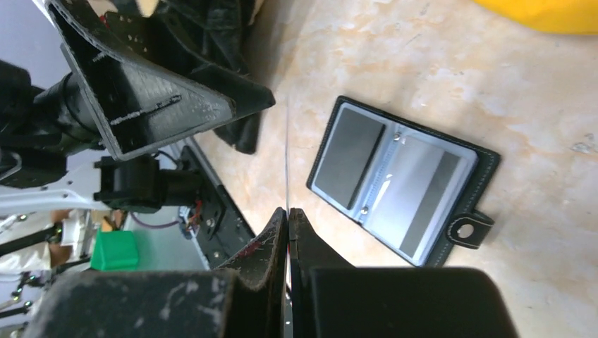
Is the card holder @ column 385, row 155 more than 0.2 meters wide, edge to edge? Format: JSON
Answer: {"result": false}
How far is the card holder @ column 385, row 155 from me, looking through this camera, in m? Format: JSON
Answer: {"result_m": 0.259}
